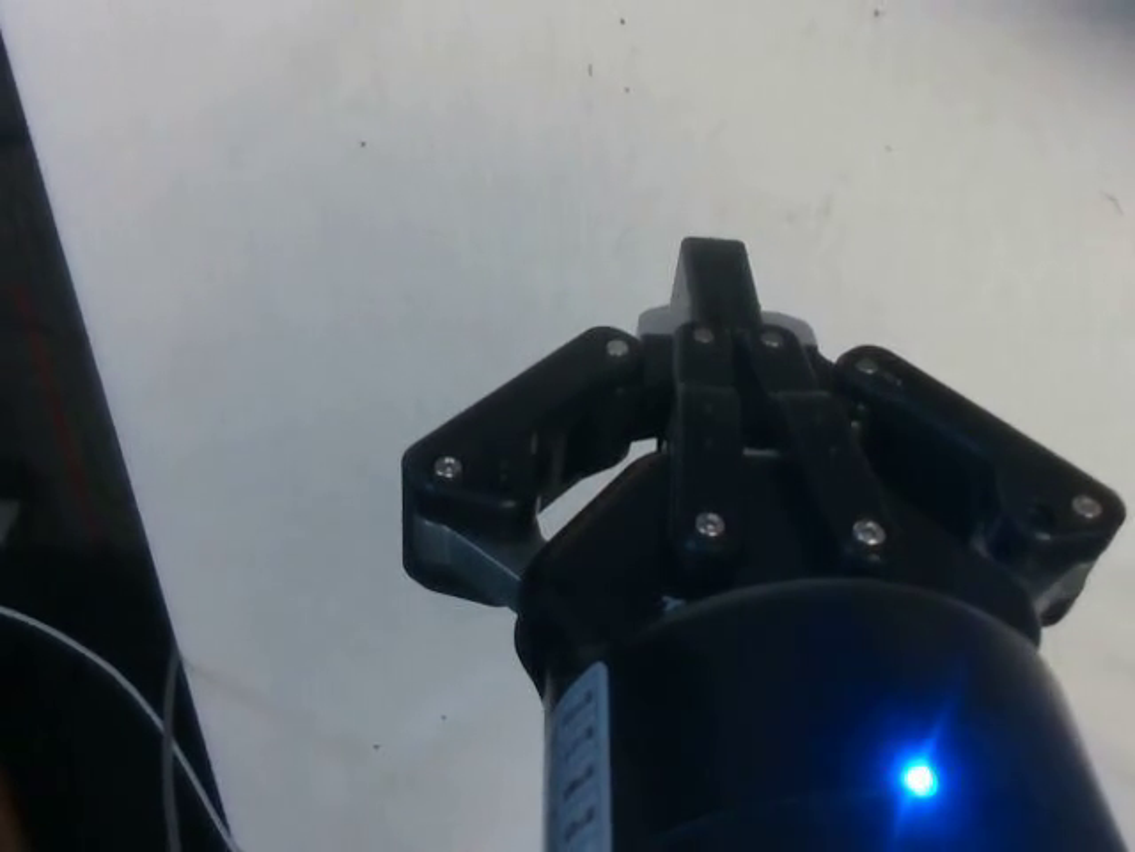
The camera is 514 millimetres above the table.
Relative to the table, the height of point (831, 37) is 0 millimetres.
